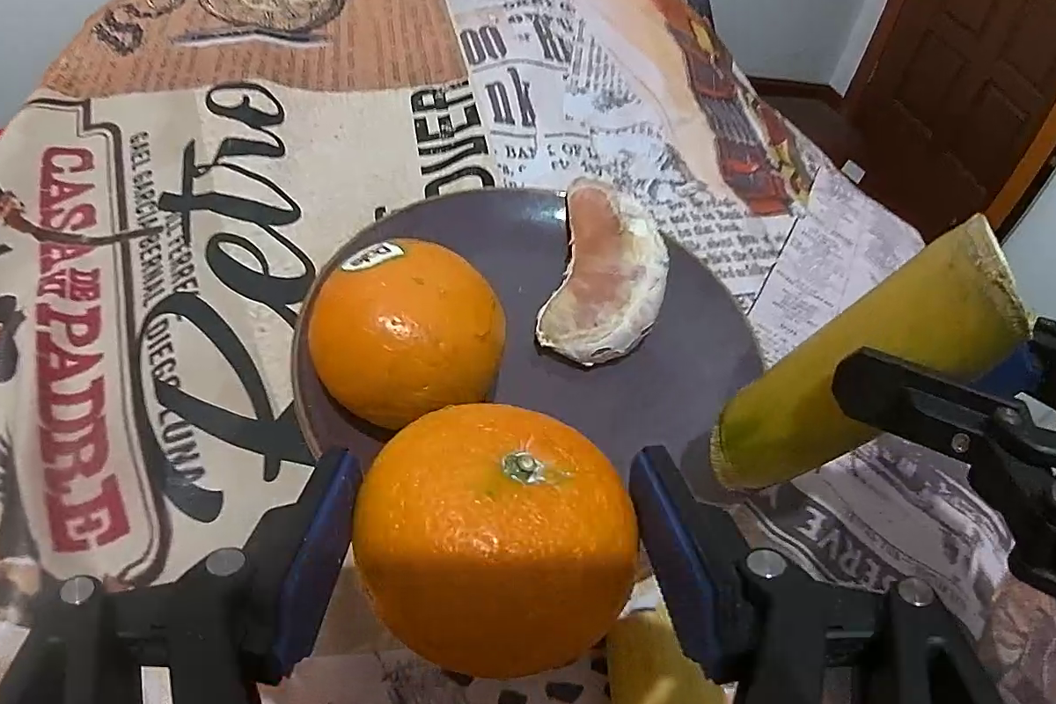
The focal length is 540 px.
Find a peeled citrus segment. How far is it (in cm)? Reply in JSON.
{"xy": [608, 288], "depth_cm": 22.9}
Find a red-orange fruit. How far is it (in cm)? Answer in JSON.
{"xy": [495, 572], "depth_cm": 8.9}
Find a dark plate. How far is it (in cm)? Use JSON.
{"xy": [692, 367], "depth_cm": 22.5}
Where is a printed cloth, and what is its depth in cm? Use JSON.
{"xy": [146, 244], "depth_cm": 23.8}
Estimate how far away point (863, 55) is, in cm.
158.9
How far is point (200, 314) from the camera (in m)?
0.21
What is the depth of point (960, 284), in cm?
9.4
